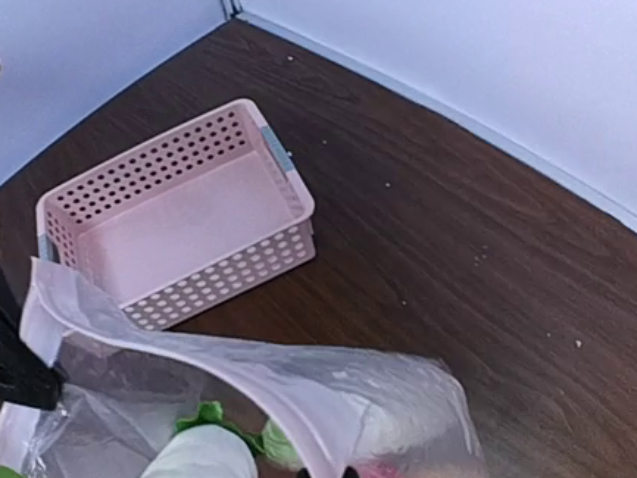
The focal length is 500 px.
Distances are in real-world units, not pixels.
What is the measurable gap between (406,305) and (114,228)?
1.240ft

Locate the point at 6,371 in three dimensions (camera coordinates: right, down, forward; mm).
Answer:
(-115, 50, 156)

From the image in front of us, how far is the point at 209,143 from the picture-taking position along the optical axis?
0.606 m

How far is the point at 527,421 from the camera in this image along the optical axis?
0.406m

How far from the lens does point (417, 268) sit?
51.4 centimetres

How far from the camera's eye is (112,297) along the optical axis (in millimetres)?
549

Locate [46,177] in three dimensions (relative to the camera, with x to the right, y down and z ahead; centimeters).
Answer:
(-42.5, -9.4, 69.8)

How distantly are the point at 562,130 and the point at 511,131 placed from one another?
78 mm

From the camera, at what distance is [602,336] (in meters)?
0.435

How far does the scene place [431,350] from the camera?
0.461 meters

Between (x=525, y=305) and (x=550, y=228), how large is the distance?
0.102 meters

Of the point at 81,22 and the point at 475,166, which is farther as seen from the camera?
the point at 81,22

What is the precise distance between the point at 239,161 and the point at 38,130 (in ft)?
1.357

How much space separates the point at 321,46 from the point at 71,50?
0.423 m

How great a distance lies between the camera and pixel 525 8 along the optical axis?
45.7 centimetres

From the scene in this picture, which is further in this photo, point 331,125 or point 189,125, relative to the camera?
point 331,125

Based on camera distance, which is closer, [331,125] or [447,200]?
[447,200]

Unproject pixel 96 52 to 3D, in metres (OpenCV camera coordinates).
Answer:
(-0.387, -0.321, 0.767)

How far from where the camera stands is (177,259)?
56.6 centimetres

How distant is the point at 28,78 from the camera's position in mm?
699

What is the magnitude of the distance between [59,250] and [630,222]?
668 millimetres

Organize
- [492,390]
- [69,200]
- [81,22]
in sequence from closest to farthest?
[492,390], [69,200], [81,22]

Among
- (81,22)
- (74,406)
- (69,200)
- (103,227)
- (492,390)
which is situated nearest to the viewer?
(74,406)
